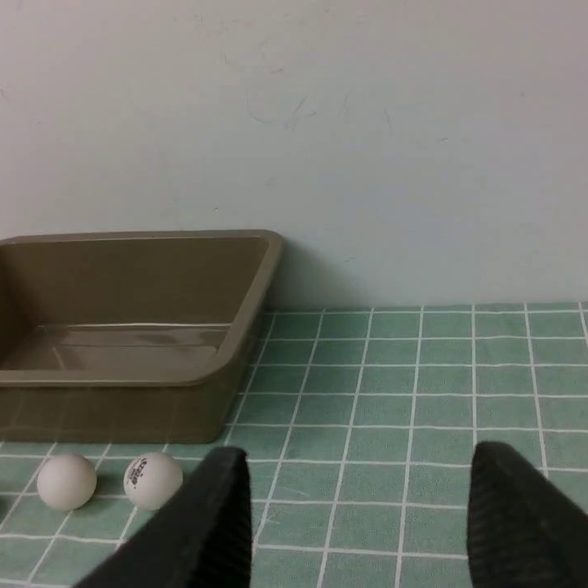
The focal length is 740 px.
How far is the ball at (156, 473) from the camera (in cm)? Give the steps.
Actual size ≈ 4.0 cm
Edges: (130, 500), (172, 458)
Size in the image = √((172 - 130)² + (500 - 458)²) = 59 px
Depth = focal length × actual size / size in the image = 740 × 4.0 / 59 = 50.2 cm
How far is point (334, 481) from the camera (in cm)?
54.1
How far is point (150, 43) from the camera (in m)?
0.610
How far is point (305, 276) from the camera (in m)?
0.725
